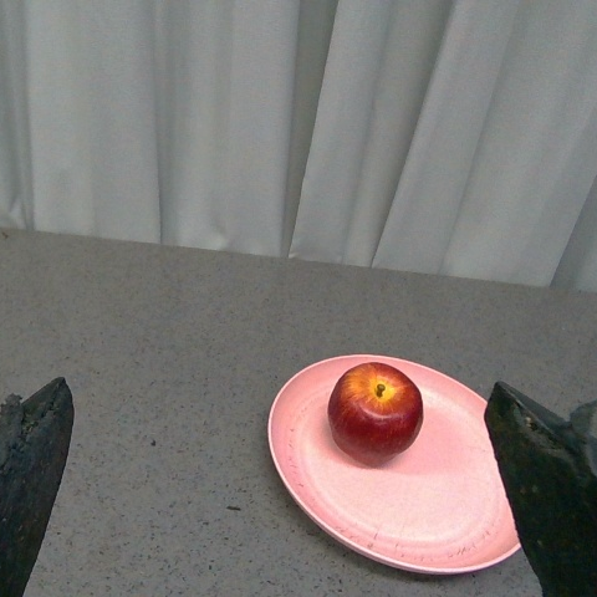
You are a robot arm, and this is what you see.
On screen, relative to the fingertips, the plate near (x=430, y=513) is lower.
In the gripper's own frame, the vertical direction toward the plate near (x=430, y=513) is down.
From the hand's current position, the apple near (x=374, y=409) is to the right.
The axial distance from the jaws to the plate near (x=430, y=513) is 7.2 inches.
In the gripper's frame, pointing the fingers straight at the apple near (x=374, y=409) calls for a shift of 4.3 inches to the right and 8.2 inches down.
